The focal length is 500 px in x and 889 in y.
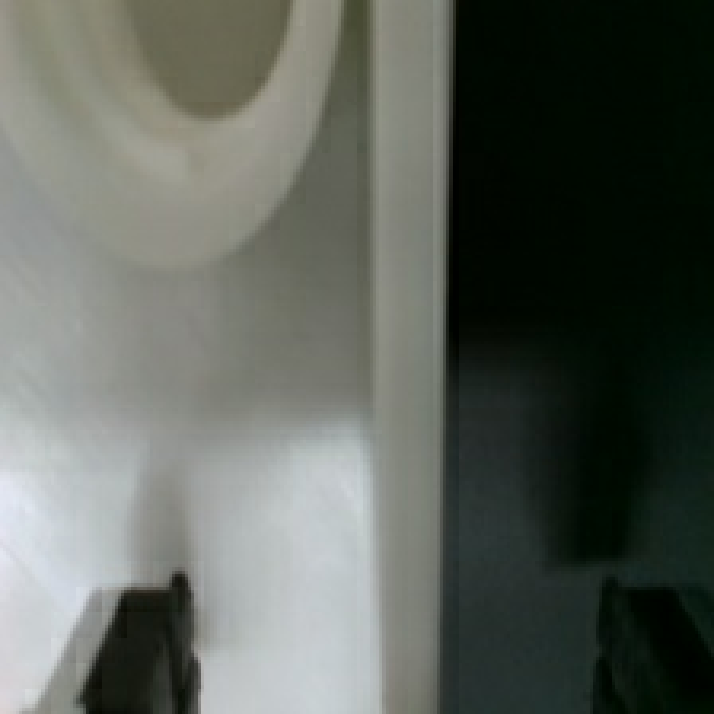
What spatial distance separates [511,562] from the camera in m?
0.10

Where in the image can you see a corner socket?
[218,81]
